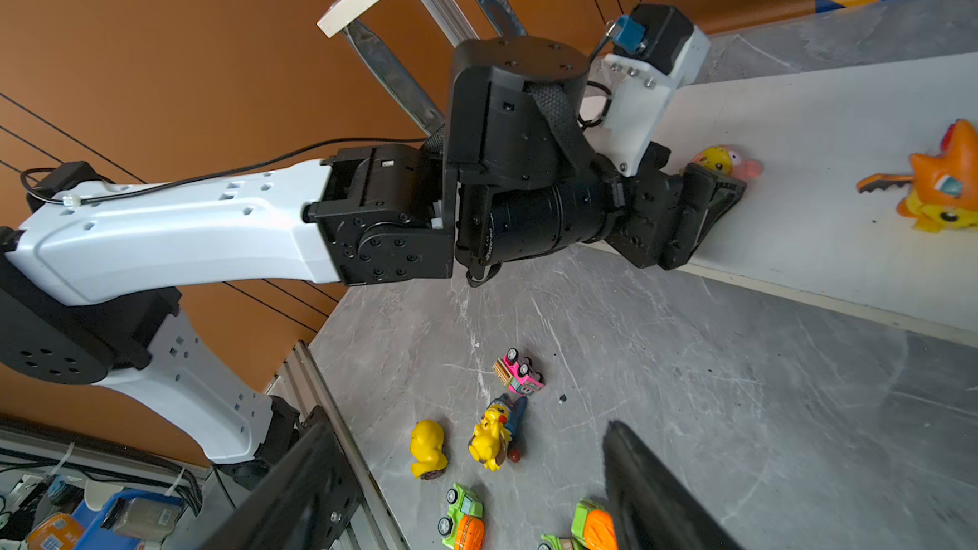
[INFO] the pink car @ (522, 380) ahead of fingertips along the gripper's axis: 21 cm
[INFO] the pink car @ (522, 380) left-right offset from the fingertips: right by 6 cm
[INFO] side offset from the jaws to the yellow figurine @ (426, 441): left by 4 cm
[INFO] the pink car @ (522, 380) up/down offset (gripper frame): down by 22 cm
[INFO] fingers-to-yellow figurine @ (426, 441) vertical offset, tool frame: down by 30 cm
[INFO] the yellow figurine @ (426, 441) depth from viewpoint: 41 cm
